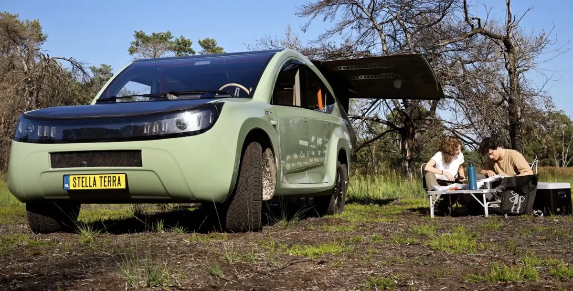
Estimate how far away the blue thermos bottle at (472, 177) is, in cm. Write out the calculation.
Edges: (470, 161), (473, 189)
True size: about 33.6 cm
Apparent size = sqrt((473 - 470)^2 + (189 - 161)^2) = 28 px
Focal length: about 650 px
Depth = focal length * true size / apparent size = 650 * 33.6 / 28 = 780.0 cm
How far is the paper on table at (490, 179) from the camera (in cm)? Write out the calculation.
Edges: (476, 185), (503, 177)
True size: about 33.8 cm
Apparent size = sqrt((503 - 476)^2 + (185 - 177)^2) = 28 px
Depth = focal length * true size / apparent size = 650 * 33.8 / 28 = 784.6 cm
